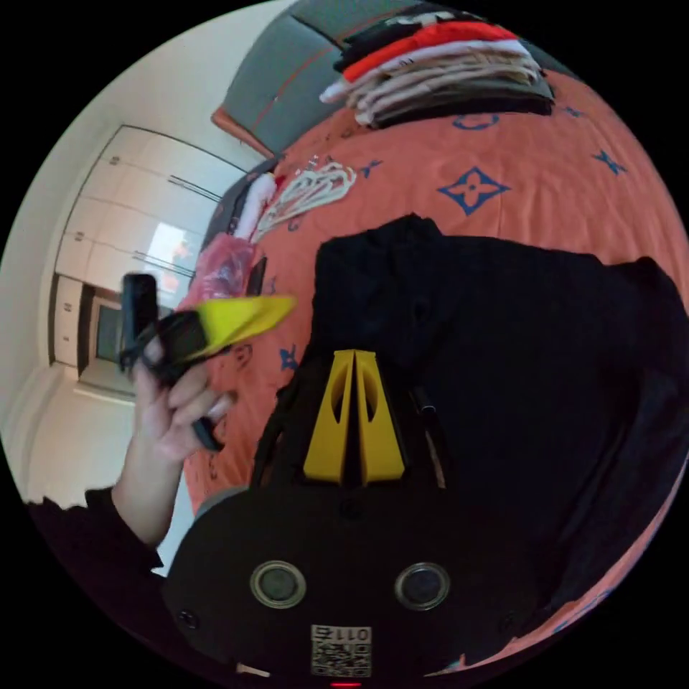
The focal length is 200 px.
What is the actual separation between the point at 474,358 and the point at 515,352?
0.031 meters

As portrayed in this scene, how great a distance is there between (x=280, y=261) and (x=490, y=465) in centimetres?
46.1

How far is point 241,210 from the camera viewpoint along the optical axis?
0.666 meters

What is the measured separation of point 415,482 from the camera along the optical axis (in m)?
0.054

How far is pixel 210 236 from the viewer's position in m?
0.671

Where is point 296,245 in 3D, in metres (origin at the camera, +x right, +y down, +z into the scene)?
(-0.097, -0.206, 0.359)

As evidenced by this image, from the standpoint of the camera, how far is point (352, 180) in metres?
0.280

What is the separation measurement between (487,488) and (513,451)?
0.032 meters

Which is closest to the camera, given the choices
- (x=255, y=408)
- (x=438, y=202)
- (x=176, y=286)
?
(x=438, y=202)

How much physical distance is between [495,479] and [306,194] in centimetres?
55.8

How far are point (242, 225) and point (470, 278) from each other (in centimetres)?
89.6

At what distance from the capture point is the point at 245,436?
343 millimetres

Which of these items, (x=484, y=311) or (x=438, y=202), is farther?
(x=438, y=202)

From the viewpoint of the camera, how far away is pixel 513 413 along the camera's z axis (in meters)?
0.103

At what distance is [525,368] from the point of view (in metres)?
0.102

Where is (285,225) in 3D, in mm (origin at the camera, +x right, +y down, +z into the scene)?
(-150, -307, 429)

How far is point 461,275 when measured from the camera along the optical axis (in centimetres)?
13.9

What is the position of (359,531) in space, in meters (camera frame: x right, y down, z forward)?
(0.003, 0.045, 0.038)

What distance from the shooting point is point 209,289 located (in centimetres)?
48.9

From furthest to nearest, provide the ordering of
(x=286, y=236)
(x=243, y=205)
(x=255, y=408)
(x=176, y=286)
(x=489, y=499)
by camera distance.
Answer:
(x=176, y=286), (x=243, y=205), (x=286, y=236), (x=255, y=408), (x=489, y=499)

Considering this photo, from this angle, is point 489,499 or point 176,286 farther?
point 176,286

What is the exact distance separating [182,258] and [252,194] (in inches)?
72.02
